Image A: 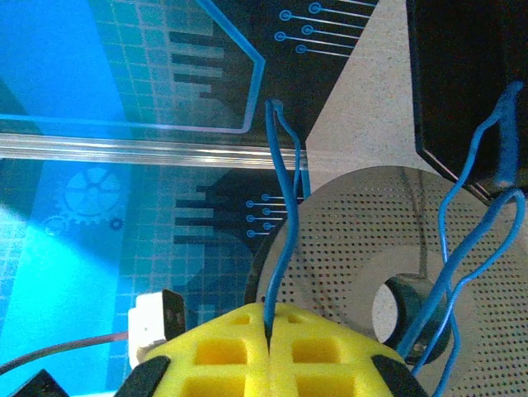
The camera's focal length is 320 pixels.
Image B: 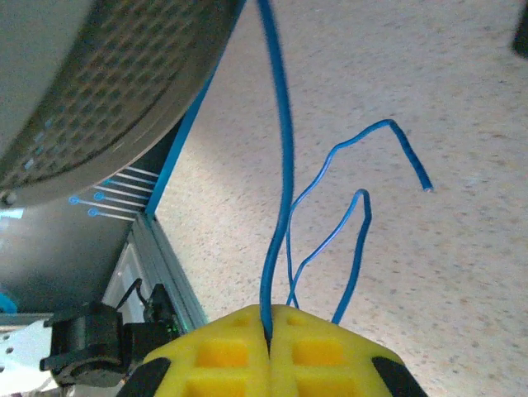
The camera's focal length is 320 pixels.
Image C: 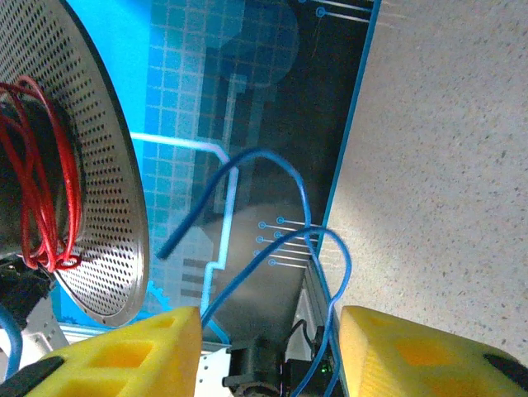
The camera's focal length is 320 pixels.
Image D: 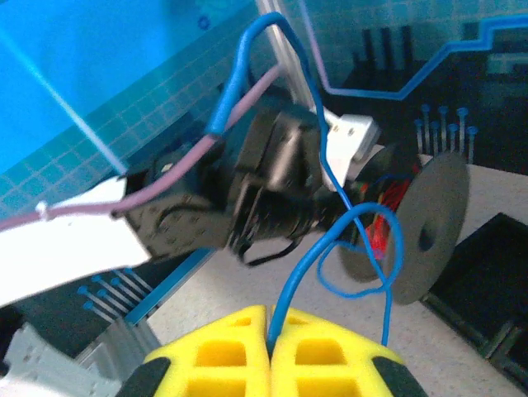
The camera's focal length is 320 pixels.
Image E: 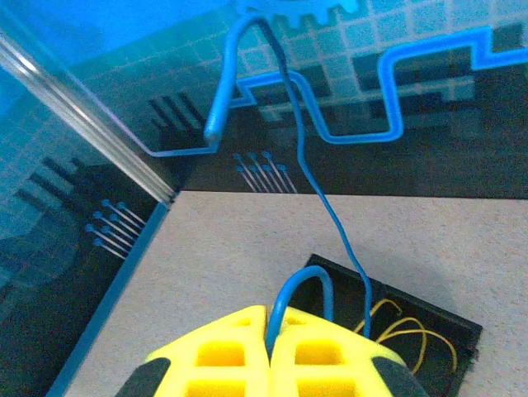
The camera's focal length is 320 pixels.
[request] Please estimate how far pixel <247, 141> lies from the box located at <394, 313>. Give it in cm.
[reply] 39.2 centimetres
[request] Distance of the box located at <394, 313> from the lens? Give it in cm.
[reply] 46.3 centimetres
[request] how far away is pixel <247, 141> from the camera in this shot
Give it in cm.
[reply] 63.2 centimetres
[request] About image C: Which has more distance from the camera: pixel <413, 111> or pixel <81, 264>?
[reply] pixel <413, 111>
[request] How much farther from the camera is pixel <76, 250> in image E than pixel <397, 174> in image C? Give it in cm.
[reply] 37.6 centimetres
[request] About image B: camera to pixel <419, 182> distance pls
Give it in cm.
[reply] 24.2 centimetres
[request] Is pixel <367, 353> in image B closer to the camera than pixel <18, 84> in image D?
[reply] yes
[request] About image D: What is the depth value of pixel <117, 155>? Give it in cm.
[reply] 65.8 centimetres
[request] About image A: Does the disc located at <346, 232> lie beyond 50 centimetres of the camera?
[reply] no
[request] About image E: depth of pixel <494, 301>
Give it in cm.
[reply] 43.8 centimetres
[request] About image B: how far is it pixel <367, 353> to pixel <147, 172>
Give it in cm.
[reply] 65.4 centimetres
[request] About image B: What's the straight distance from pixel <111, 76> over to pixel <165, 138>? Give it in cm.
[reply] 57.8 centimetres
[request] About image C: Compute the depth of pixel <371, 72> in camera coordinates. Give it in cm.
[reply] 53.5 centimetres
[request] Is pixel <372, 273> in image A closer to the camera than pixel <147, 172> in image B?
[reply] yes
